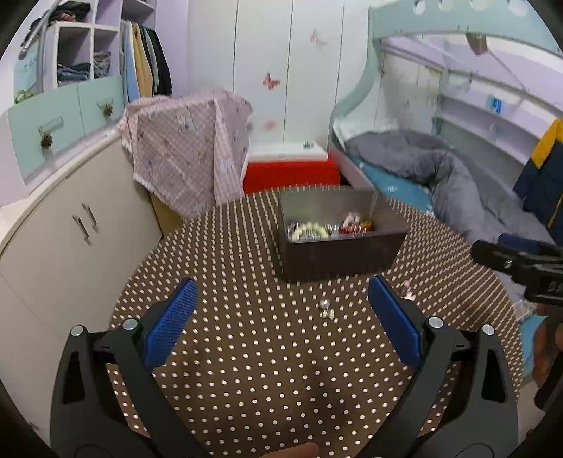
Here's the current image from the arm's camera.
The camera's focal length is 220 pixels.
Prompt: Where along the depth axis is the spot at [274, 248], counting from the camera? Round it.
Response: 0.28 meters.

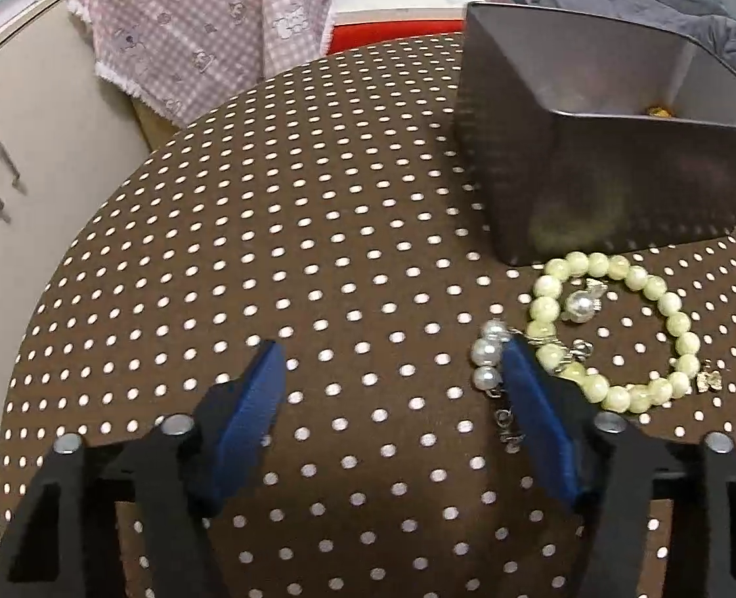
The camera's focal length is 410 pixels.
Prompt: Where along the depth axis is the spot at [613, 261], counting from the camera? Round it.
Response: 0.14 meters.

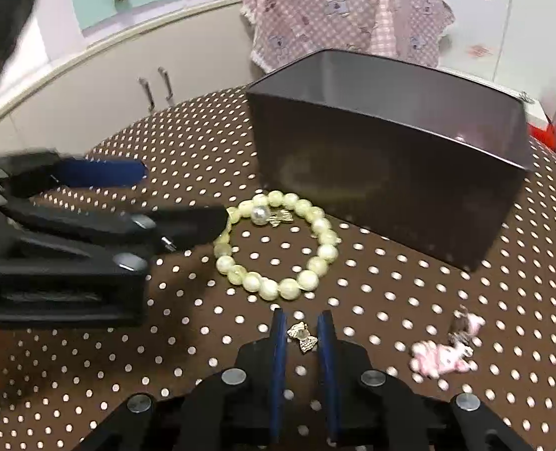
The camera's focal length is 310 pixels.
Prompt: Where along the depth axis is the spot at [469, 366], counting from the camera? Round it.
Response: 0.10 meters.

